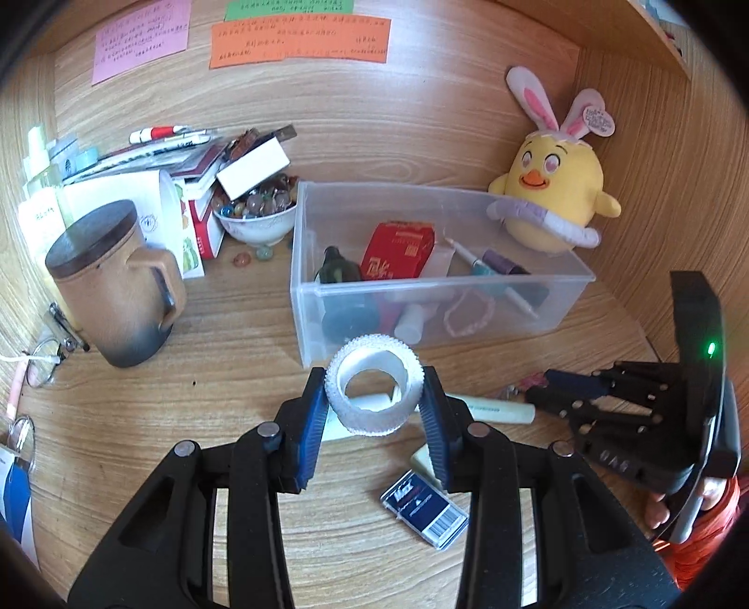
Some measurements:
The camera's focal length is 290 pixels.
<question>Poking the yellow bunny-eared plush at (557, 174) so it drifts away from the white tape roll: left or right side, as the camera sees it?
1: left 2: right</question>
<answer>1</answer>
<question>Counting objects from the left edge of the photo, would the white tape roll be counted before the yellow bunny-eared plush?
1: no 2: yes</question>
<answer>2</answer>
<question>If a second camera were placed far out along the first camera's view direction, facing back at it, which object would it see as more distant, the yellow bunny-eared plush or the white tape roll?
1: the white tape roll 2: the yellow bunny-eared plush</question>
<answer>1</answer>
